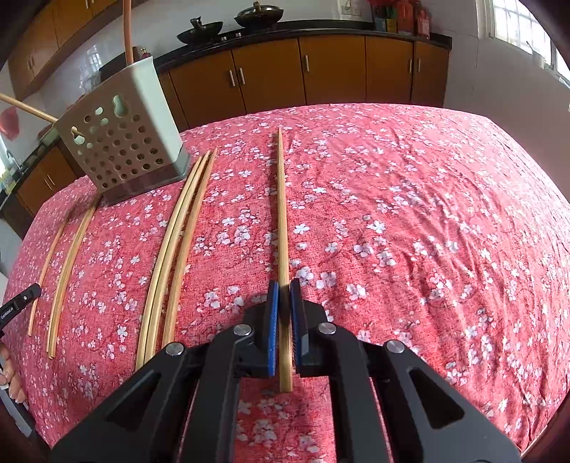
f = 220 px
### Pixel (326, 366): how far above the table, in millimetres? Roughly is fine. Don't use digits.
Forty-six millimetres.

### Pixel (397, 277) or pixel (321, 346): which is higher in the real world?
Pixel (321, 346).

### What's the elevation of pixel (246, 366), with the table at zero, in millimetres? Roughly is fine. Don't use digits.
Fifty-one millimetres.

